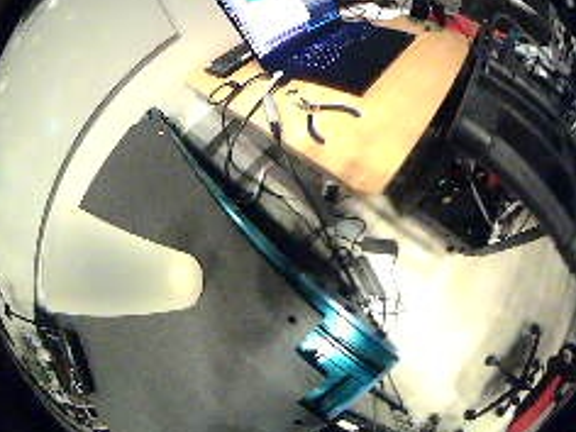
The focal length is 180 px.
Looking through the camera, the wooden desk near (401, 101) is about twenty-three centimetres away.
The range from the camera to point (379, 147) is twenty-two centimetres.
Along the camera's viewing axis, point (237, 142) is ninety-seven centimetres out.
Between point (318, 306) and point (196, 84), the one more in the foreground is point (318, 306).
